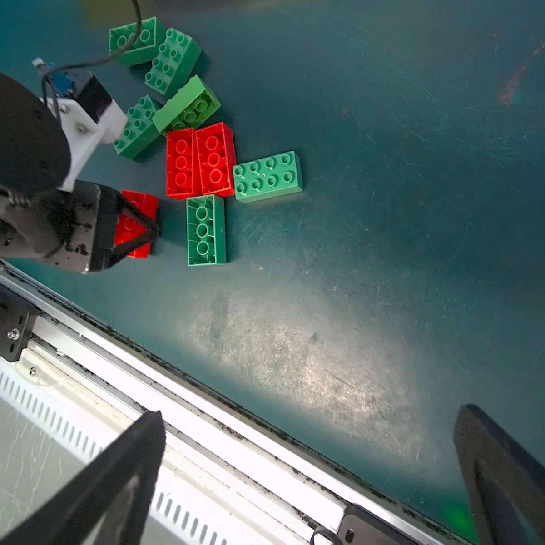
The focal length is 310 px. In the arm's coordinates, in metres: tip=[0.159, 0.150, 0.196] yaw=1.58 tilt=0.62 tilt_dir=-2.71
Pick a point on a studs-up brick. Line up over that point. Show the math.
Studs-up brick: at (177, 57)
Going straight down, the gripper lands at: (354, 334)
Gap right in the image ≈ -0.174 m
Gap up in the image ≈ 0.264 m
Image right, in the arm's axes = (cos(yaw), sin(yaw)) = (cos(1.58), sin(1.58)) = (-0.009, 1.000)
Image up, in the arm's axes = (-sin(yaw), cos(yaw)) = (-1.000, -0.009)
Move = gap right * image right + gap up * image up = -0.174 * (-0.009, 1.000) + 0.264 * (-1.000, -0.009) = (-0.262, -0.176) m
Goal = tip + move = (0.159, 0.150) + (-0.262, -0.176) = (-0.103, -0.026) m
Distance to move = sqrt((-0.262)^2 + (-0.176)^2) = 0.316 m
Lined up before moving (within 0.02 m)? 0.316 >= 0.02, so no
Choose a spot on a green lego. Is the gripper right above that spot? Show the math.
Green lego: at (265, 178)
Going straight down, the gripper lands at: (354, 334)
Gap right in the image ≈ -0.077 m
Gap up in the image ≈ 0.135 m
Image right, in the arm's axes = (cos(yaw), sin(yaw)) = (cos(1.58), sin(1.58)) = (-0.009, 1.000)
Image up, in the arm's axes = (-sin(yaw), cos(yaw)) = (-1.000, -0.009)
Move = gap right * image right + gap up * image up = -0.077 * (-0.009, 1.000) + 0.135 * (-1.000, -0.009) = (-0.134, -0.078) m
Goal = tip + move = (0.159, 0.150) + (-0.134, -0.078) = (0.025, 0.072) m
Distance to move = sqrt((-0.134)^2 + (-0.078)^2) = 0.155 m
Lined up (within 0.02 m)? 0.155 >= 0.02, so no
